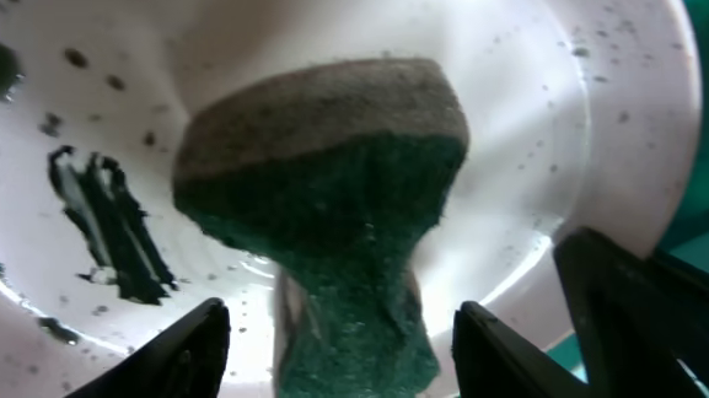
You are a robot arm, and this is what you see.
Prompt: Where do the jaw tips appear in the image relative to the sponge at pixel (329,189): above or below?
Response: below

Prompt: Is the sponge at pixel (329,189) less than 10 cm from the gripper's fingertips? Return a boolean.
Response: true

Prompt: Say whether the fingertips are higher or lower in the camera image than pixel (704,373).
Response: higher

